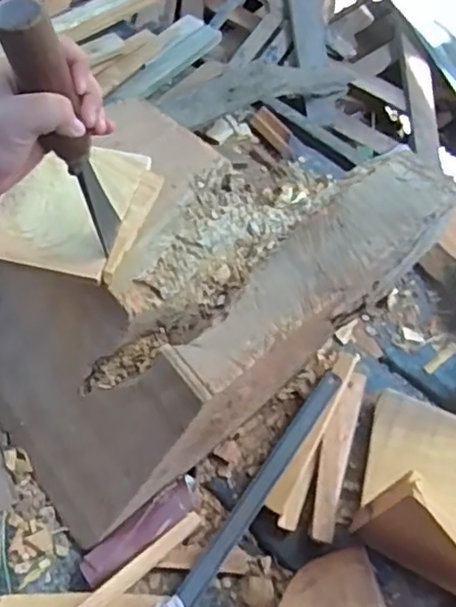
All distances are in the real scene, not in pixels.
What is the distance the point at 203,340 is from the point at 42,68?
27.2cm

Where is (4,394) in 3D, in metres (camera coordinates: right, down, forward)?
(-0.223, 0.090, 0.672)

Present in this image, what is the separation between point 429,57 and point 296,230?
3.868 ft

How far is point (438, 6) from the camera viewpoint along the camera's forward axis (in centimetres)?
159.8

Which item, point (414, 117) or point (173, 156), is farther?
point (414, 117)

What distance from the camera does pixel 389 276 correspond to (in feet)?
2.242

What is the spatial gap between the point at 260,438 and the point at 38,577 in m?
0.239

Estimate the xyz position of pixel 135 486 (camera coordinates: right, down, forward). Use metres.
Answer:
(-0.079, 0.155, 0.589)

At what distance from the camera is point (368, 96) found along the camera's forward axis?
159.3 cm

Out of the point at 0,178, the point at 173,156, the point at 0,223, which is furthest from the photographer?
the point at 173,156

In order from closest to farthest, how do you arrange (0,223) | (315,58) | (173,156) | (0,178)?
1. (0,178)
2. (0,223)
3. (173,156)
4. (315,58)

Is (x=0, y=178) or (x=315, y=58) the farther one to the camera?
(x=315, y=58)

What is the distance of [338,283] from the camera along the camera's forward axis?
594 mm

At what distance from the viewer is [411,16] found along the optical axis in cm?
158.3

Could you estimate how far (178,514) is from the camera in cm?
63.9

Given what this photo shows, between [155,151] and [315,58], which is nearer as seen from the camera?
[155,151]

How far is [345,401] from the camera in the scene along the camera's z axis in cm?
68.9

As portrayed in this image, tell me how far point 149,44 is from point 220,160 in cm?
36.1

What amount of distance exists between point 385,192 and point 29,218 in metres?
0.341

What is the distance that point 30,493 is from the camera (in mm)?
652

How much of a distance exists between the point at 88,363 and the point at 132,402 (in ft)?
0.189

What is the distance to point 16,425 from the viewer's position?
0.669 m

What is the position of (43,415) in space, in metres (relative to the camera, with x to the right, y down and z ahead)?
(-0.177, 0.106, 0.648)
